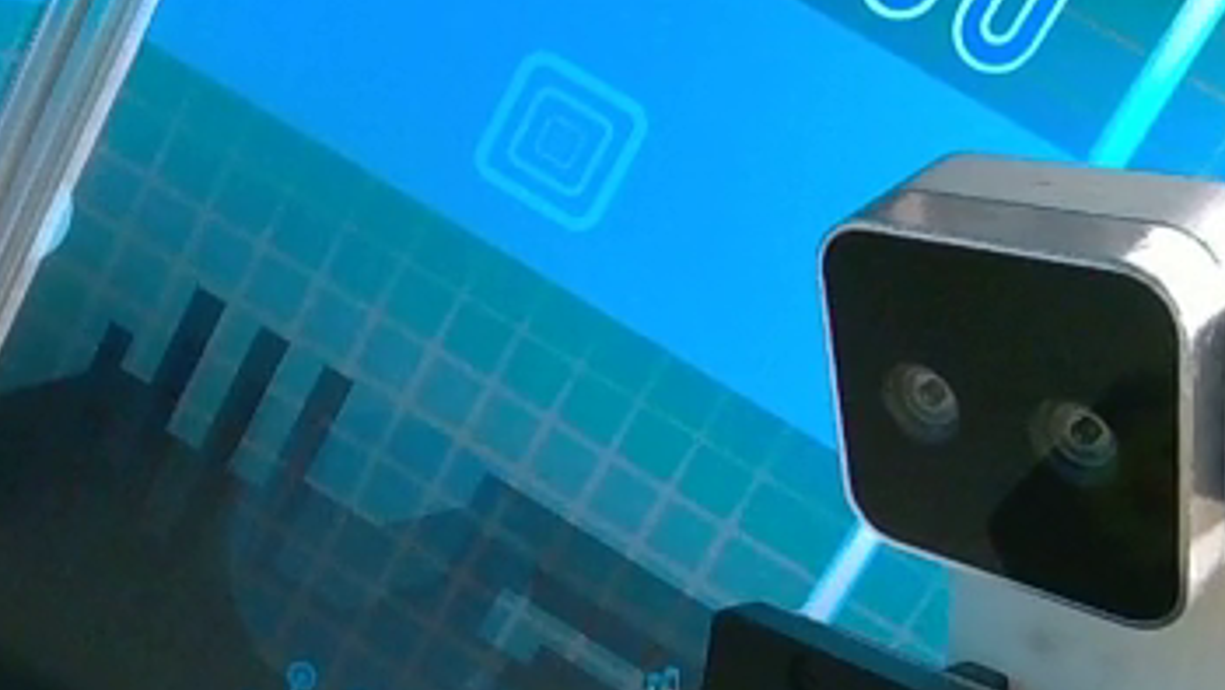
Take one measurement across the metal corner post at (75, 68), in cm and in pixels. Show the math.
True span ≈ 4.9 cm
Endpoints: (29, 48), (118, 88)
Span in pixels = √((118 - 29)² + (88 - 48)²) = 98 px
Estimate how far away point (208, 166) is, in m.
0.750
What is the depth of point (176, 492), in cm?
78.4
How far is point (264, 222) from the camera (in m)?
0.749
